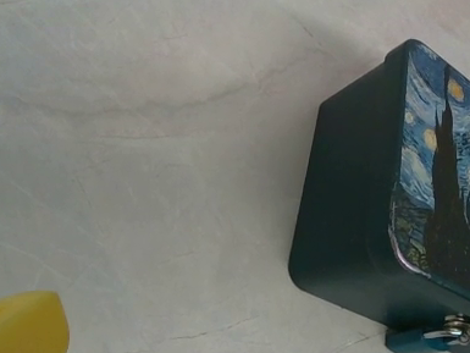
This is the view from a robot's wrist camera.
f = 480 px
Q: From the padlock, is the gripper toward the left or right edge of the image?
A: left
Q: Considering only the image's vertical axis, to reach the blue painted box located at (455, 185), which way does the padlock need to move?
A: up
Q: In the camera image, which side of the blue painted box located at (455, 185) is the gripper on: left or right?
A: left
